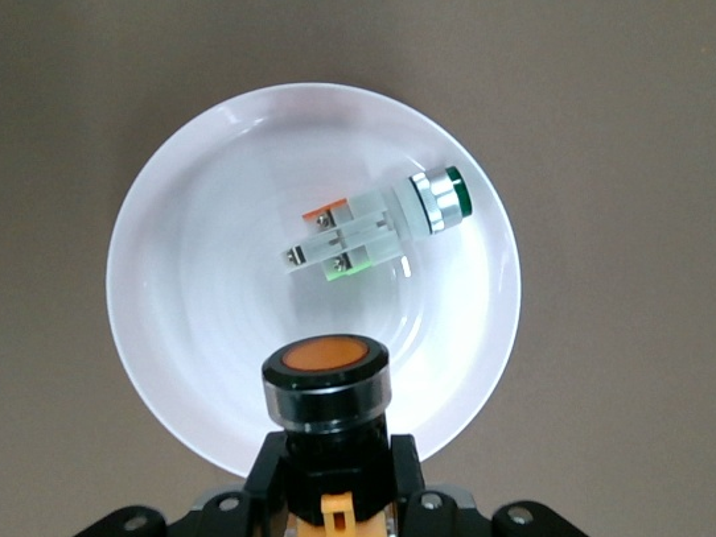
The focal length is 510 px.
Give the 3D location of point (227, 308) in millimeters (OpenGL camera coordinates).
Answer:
(-62, -19, -246)

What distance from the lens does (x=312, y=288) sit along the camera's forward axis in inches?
9.63

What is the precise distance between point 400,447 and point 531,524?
0.160ft

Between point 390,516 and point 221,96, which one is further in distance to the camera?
point 221,96

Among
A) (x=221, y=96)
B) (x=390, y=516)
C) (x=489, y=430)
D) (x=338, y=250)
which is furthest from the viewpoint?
(x=489, y=430)

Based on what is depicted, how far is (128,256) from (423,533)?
0.184 meters

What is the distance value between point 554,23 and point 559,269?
0.372ft

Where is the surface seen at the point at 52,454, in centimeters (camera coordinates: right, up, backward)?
(-15.3, -9.3, -25.7)

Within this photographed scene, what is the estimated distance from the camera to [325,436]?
0.129 metres

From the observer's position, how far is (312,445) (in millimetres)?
130

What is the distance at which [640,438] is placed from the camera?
0.255 meters

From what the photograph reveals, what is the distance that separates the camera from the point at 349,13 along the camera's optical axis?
229 mm

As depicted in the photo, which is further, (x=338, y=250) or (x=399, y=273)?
(x=399, y=273)

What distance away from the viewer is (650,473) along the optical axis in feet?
0.846

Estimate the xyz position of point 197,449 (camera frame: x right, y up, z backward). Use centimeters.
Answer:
(-7.4, -8.4, -23.7)

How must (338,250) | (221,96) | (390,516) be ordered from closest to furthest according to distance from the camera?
(390,516) → (338,250) → (221,96)

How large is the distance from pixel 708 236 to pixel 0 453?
14.36 inches

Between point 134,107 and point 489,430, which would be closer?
point 134,107

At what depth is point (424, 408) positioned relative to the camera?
246 millimetres

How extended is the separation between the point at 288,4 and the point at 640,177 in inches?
7.12

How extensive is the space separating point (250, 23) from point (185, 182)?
0.077 metres

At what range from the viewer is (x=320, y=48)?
0.757 feet

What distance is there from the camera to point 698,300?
9.67 inches
